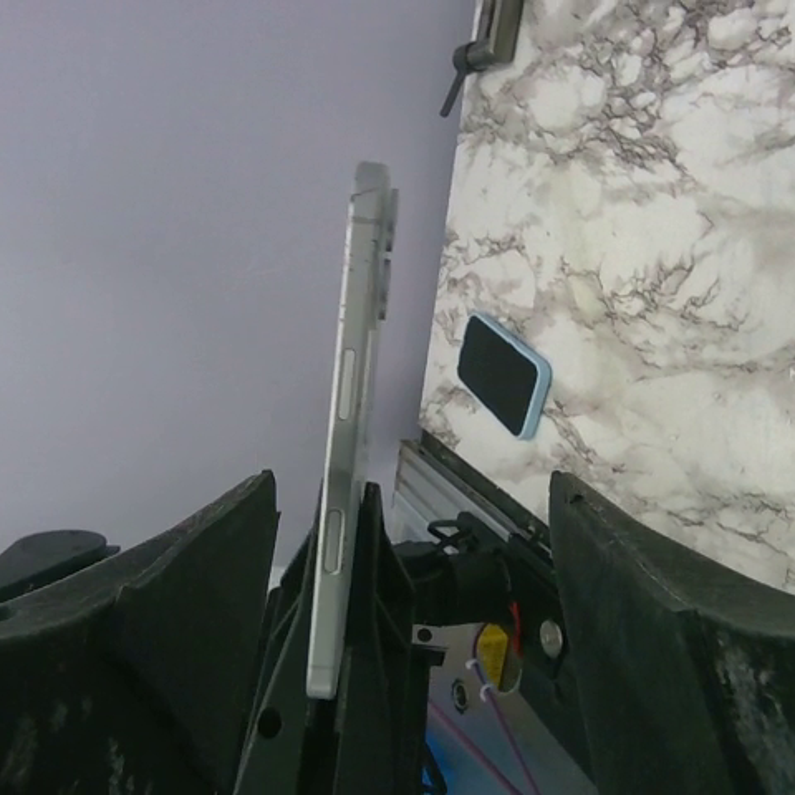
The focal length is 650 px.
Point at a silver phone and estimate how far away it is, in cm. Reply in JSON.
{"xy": [373, 202], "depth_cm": 15.3}
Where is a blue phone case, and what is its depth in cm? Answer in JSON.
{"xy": [539, 396], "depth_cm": 55.4}
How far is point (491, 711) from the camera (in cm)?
61.8
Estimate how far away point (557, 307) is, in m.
0.547
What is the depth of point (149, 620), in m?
0.083
